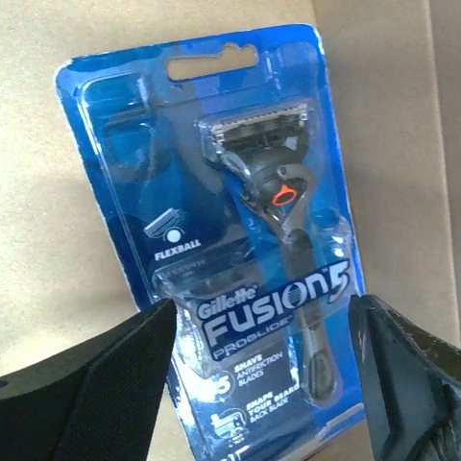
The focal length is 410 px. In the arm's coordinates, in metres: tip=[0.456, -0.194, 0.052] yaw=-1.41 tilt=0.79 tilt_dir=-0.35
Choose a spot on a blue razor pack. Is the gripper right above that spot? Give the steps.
Blue razor pack: at (253, 221)
Spot straight below the gripper: (240, 280)
Error right in the picture ≈ 0.006 m
Error up in the picture ≈ 0.024 m
Picture right, in the arm's axes = (cos(yaw), sin(yaw)) = (cos(-1.41), sin(-1.41)) = (0.160, -0.987)
Picture up, in the arm's axes = (-sin(yaw), cos(yaw)) = (0.987, 0.160)
Move = error right × picture right + error up × picture up = 0.006 × (0.160, -0.987) + 0.024 × (0.987, 0.160) = (0.025, -0.002) m
Target = tip + move = (0.456, -0.194) + (0.025, -0.002) = (0.481, -0.196) m
Length of the move = √(0.025² + (-0.002)²) = 0.025 m
Lined up (within 0.02 m)? 0.025 ≥ 0.02, so no
